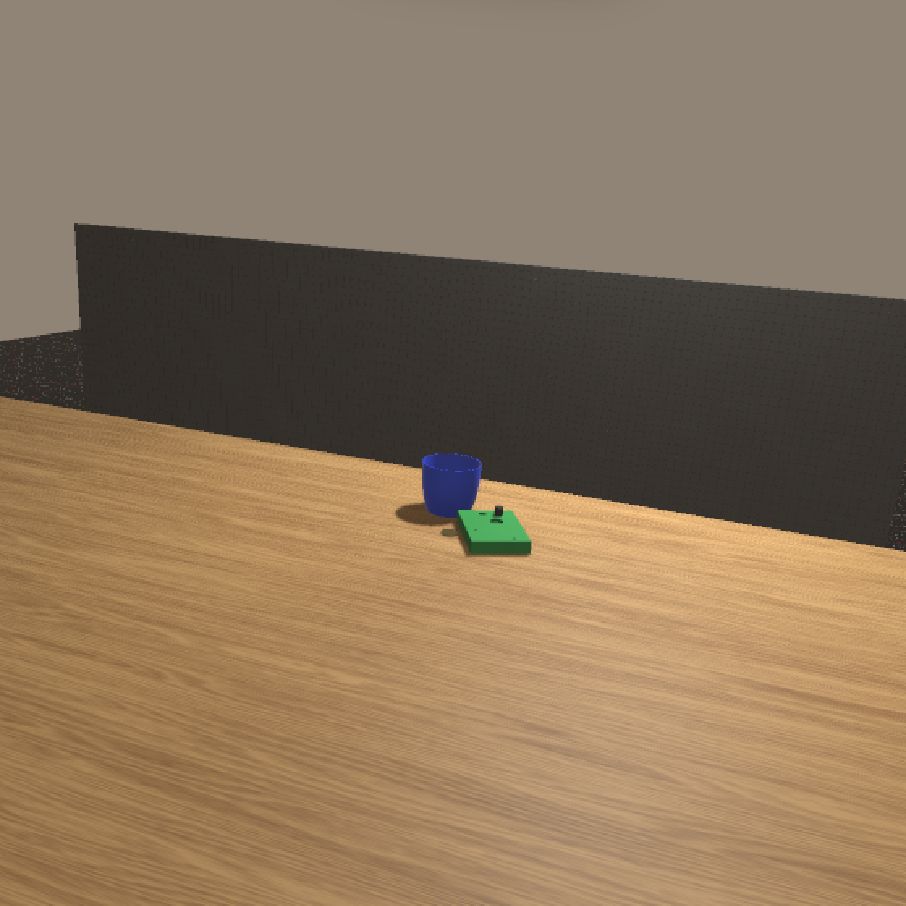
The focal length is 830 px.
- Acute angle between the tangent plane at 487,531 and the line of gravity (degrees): 88 degrees
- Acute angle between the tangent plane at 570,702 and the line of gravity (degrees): 90 degrees
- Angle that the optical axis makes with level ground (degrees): 16 degrees
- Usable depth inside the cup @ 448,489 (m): 0.068 metres
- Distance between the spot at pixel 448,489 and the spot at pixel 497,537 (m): 0.121 metres
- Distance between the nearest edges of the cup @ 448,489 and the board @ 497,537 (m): 0.009 metres
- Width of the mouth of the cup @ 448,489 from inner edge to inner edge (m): 0.081 metres
